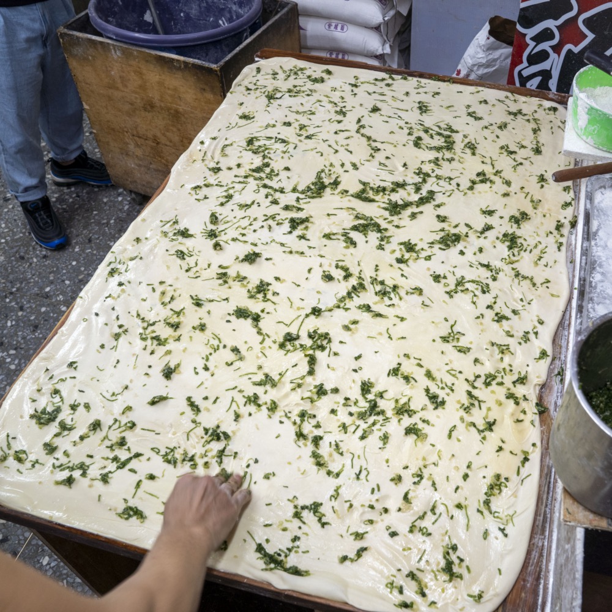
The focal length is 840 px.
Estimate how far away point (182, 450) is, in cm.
221.6
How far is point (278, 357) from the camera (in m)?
2.317
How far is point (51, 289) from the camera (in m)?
3.281
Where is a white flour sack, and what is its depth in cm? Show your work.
Position in the image: (341, 37)
Edges: (300, 29), (389, 46)
Size in pixels = √((389 − 300)² + (46 − 29)²) = 91 px
Physical size ≈ 37.3 cm
Depth = focal length × physical size / size in pixels = 840 × 37.3 / 91 = 344.3 cm
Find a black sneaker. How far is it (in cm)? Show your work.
Position in the image: (80, 172)
Edges: (51, 171), (108, 172)
Size in pixels = √((108 − 51)² + (172 − 171)²) = 57 px
Physical size ≈ 24.6 cm
Depth = focal length × physical size / size in pixels = 840 × 24.6 / 57 = 362.5 cm
